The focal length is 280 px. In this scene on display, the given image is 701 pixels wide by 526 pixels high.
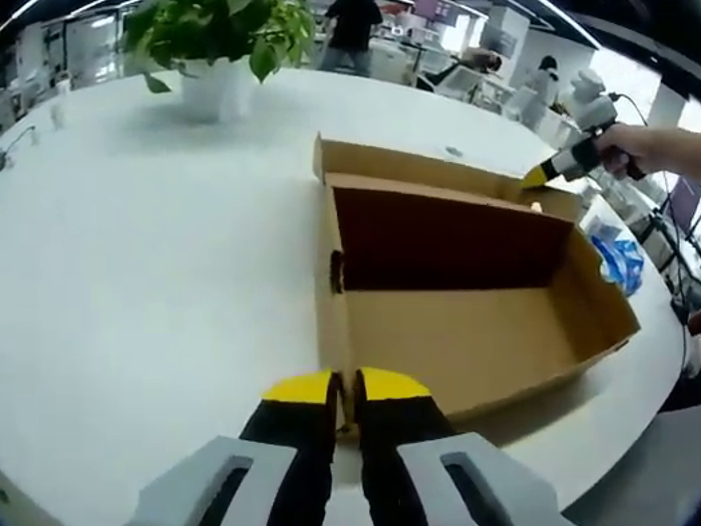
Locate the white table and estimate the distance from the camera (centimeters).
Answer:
(110,261), 20.7 centimeters

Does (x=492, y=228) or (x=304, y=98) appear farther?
(x=304, y=98)

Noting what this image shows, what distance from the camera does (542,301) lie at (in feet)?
0.878

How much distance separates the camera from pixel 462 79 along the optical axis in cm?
202.7

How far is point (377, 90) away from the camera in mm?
762

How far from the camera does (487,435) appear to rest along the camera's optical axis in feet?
0.572

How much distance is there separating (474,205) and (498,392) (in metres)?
0.153

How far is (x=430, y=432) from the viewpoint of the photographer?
68 mm

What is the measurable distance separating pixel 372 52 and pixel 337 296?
3042 mm

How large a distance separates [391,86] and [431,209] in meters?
0.874

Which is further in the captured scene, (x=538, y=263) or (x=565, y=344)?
(x=538, y=263)

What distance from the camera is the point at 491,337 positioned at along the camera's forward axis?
0.223m

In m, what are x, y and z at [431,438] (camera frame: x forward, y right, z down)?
(0.066, 0.023, 0.050)

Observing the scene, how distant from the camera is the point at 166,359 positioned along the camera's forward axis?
170 millimetres

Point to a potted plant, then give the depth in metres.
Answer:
(220, 34), 0.279 metres

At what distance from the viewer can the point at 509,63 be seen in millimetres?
3852

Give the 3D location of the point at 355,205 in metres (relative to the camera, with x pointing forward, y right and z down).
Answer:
(0.198, 0.003, -0.041)

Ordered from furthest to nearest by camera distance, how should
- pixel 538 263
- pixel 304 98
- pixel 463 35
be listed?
pixel 463 35
pixel 304 98
pixel 538 263

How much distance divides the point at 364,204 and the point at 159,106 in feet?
2.015
